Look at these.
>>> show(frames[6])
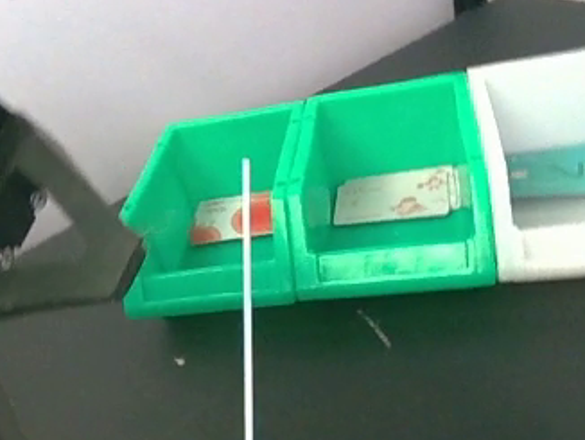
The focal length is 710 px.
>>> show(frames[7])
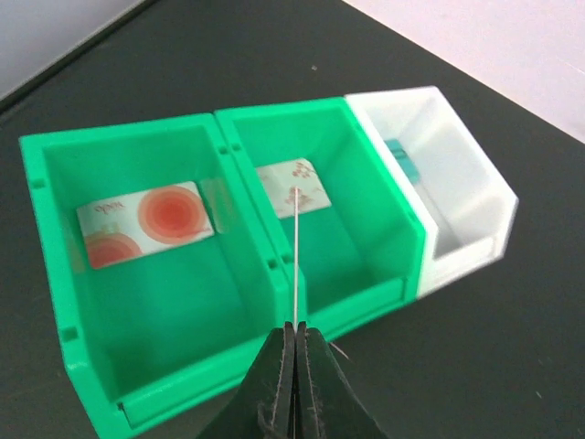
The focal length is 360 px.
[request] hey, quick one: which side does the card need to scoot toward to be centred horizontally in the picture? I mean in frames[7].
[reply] right
